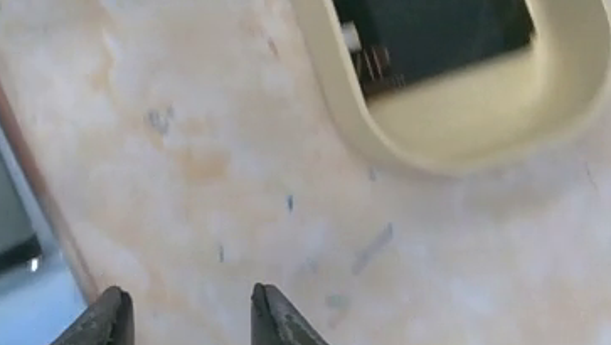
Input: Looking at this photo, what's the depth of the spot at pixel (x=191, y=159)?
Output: About 28.6 cm.
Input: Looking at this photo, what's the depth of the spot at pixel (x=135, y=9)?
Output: About 28.3 cm.
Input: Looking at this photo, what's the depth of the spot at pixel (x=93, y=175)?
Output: About 27.6 cm.
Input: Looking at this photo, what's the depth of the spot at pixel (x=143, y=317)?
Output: About 27.8 cm.
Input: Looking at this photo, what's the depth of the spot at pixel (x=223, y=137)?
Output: About 28.9 cm.
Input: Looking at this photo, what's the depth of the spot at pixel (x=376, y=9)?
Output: About 30.0 cm.
